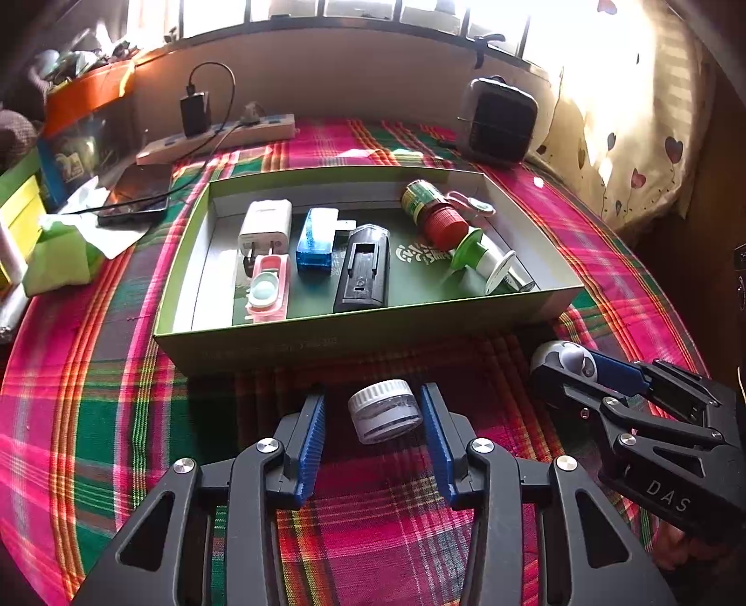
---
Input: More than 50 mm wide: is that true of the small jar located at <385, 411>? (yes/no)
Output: no
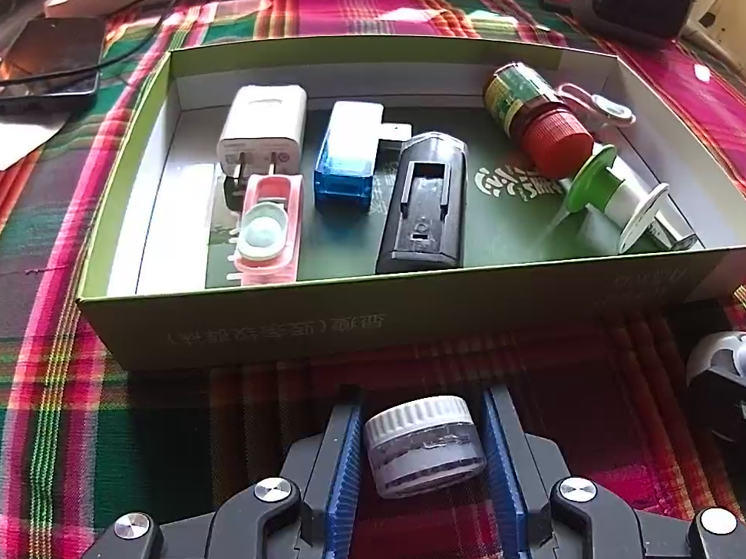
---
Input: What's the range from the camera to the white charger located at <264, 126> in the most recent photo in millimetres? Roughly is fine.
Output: 169 mm
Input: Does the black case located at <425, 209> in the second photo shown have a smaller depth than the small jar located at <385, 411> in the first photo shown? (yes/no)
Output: no
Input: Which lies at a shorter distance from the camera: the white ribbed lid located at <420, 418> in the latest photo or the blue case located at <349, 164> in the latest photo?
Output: the white ribbed lid
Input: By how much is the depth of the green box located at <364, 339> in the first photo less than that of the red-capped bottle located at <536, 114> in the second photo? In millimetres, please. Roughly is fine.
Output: 61 mm
